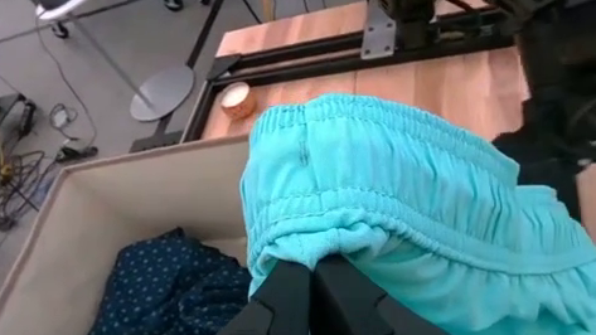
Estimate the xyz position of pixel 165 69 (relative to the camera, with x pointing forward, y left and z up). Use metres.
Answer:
(2.507, 0.818, 0.599)

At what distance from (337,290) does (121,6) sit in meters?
3.843

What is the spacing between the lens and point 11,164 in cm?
268.4

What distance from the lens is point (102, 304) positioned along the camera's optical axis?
444 millimetres

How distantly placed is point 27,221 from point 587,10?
8.814 feet

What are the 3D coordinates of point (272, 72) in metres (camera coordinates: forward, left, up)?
(0.745, 0.047, 0.170)

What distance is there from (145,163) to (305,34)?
467 mm

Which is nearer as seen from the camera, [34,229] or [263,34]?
[34,229]

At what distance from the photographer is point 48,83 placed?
3.123 m

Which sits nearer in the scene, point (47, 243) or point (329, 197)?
point (329, 197)

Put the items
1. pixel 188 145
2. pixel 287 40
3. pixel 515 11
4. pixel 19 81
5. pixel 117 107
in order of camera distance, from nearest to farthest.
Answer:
pixel 515 11 → pixel 188 145 → pixel 287 40 → pixel 117 107 → pixel 19 81

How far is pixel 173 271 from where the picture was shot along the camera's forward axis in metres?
0.451

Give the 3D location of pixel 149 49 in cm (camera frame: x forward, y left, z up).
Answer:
(273.8, 100.3, 79.1)

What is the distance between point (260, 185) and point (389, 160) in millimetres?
38

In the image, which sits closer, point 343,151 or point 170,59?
point 343,151

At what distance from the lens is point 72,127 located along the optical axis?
2.594m

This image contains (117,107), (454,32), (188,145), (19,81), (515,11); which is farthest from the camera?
(19,81)

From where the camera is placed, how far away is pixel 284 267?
8.8cm

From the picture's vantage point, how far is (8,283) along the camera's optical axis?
1.268 feet

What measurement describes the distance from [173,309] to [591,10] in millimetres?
438

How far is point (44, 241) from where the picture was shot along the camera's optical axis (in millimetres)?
426

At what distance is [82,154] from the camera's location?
93.14 inches

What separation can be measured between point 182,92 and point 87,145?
68.6cm
